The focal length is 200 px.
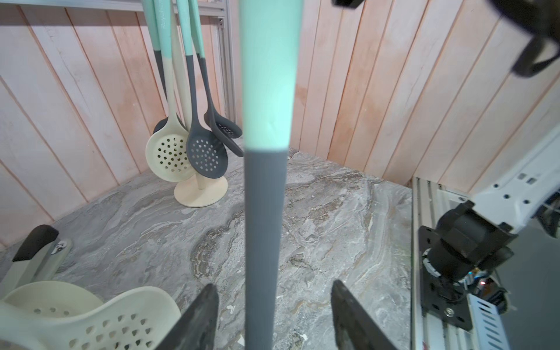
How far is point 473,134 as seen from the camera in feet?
1.691

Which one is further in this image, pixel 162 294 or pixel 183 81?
pixel 183 81

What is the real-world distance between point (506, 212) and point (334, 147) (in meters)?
0.481

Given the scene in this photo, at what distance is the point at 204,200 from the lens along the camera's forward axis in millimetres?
495

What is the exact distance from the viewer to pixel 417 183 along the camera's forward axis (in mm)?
601

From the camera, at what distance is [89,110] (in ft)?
1.485

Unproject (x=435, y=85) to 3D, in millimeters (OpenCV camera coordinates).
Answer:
(415, -228, 507)

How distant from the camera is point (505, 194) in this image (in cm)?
28.0

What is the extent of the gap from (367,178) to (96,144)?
2.417ft

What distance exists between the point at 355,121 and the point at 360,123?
0.016 m

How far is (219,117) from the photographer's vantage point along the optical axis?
0.427m

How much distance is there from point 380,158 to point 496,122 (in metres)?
0.270

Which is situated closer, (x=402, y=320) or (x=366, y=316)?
(x=366, y=316)

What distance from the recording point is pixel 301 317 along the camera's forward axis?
0.316 m

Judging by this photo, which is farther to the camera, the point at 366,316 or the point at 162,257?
the point at 162,257

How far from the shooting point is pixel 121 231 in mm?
418

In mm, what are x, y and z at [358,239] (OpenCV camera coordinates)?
(186, 126, 437)
